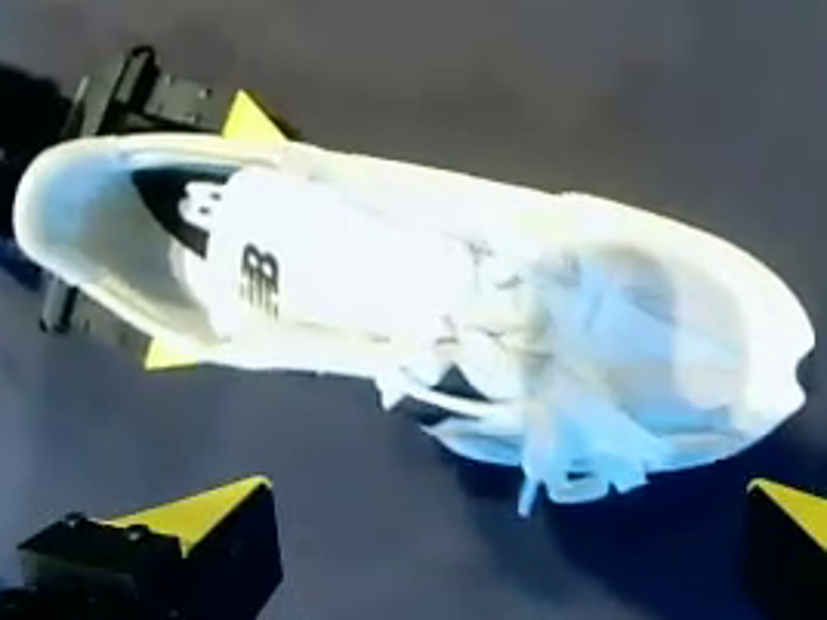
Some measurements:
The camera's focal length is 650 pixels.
> Is the tongue too wide for gripper fingers that max out at 8.2cm?
Options: No | Yes
No
> What should the robot do to move the shoe at (587, 343) to where the tongue at (300, 254) is? Give the distances along the camera's left/right, up/down and forward/back.
Options: right by 8cm, down by 3cm and back by 1cm | right by 8cm, up by 3cm and back by 1cm | left by 8cm, up by 3cm and back by 1cm | left by 8cm, down by 3cm and back by 1cm
left by 8cm, up by 3cm and back by 1cm
